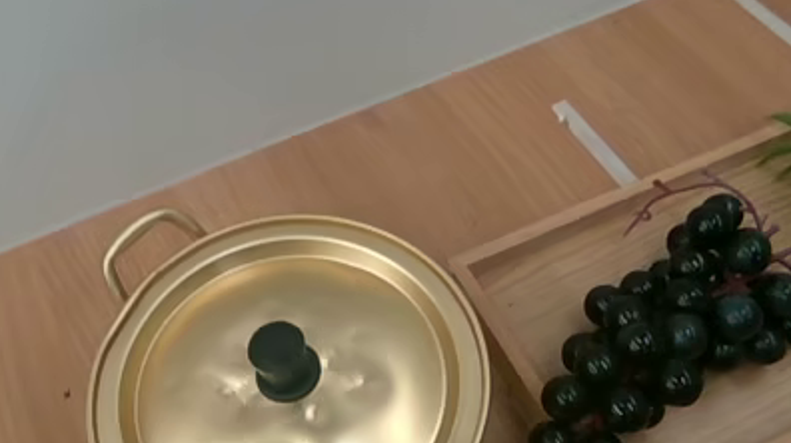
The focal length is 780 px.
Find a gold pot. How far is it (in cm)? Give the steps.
Position in the image: (114, 418)
Edges: (100, 346), (485, 418)
Size in pixels = √((485 - 100)² + (418 - 346)²) = 392 px
True size ≈ 16.9 cm
Distance from the camera = focal length · true size / size in pixels = 780 · 16.9 / 392 = 33.6 cm
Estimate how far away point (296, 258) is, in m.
0.37
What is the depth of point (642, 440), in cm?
36.5
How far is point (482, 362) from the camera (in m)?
0.33
